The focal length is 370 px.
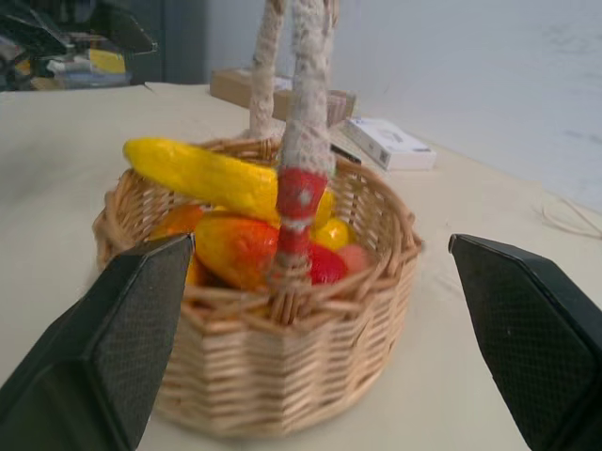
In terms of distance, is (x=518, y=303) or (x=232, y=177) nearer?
(x=518, y=303)

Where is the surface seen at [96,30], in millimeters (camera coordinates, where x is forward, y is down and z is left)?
(250, -132, 136)

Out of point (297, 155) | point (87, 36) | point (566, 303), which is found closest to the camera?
point (566, 303)

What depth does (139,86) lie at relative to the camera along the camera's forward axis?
79.9 centimetres

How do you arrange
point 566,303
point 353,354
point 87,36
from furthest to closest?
point 87,36 > point 353,354 > point 566,303

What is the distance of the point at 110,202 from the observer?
22.1cm

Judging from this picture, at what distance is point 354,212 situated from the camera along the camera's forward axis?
306 mm

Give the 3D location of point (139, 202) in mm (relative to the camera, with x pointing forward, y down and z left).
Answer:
(257, -15, 109)

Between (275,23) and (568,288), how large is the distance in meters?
0.238

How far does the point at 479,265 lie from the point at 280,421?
145 millimetres

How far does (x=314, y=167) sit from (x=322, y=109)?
2.0cm

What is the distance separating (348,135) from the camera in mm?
697

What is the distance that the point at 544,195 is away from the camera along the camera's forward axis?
22.63 inches

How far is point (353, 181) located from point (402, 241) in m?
0.090

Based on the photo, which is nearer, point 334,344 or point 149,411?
point 149,411

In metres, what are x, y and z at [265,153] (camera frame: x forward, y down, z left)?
(0.306, -0.058, 0.026)

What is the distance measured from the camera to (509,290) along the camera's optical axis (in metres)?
0.074

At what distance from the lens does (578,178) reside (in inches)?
22.85

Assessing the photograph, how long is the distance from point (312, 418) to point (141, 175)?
182 millimetres

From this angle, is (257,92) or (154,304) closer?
(154,304)

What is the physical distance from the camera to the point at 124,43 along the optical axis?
0.258 metres

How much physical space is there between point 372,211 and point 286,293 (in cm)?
16.4

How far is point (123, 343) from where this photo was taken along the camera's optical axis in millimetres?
62
